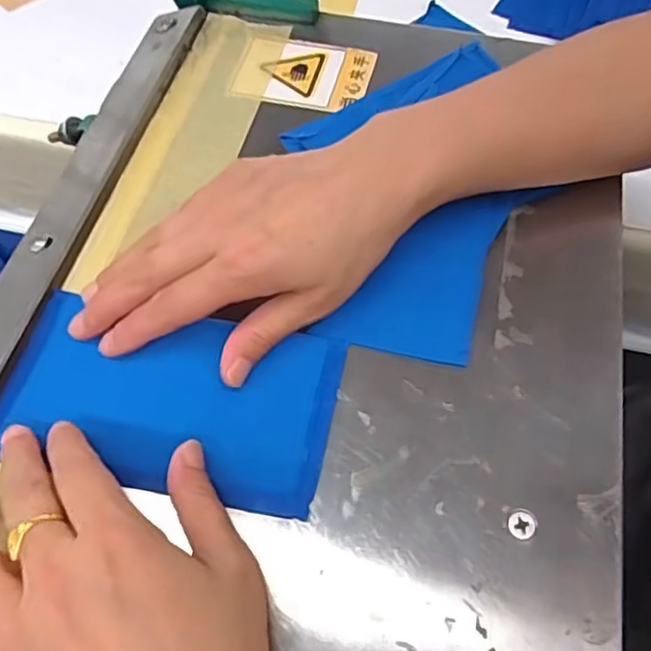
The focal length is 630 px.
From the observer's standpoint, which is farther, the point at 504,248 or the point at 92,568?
the point at 504,248

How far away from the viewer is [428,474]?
28.0 centimetres

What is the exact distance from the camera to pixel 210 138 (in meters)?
0.376

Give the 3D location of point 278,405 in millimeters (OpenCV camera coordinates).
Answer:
(-21, 36, 291)

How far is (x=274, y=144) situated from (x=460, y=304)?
15.1cm

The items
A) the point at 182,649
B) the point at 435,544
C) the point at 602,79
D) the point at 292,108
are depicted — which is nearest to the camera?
the point at 182,649

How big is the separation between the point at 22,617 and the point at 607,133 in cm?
32.5

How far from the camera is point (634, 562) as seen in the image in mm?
442

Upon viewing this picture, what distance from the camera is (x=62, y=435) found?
0.272 m

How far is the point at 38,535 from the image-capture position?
0.756ft

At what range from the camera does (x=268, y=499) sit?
0.274 meters

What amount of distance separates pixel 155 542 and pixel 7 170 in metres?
0.511

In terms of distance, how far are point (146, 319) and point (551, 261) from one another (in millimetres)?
209

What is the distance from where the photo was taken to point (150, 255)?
296 mm

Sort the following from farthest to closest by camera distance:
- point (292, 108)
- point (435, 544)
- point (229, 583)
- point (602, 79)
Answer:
point (292, 108)
point (602, 79)
point (435, 544)
point (229, 583)

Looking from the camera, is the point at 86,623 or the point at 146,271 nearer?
the point at 86,623

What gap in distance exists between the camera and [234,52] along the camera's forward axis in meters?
0.415

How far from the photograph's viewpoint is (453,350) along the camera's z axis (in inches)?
11.88

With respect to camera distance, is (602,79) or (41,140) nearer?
(602,79)

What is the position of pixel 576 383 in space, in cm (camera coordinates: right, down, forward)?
(12.0, 2.7, 29.1)

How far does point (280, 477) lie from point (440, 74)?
250 mm

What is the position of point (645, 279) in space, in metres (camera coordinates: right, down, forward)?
(0.268, -0.039, 0.506)

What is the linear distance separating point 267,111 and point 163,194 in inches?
3.41
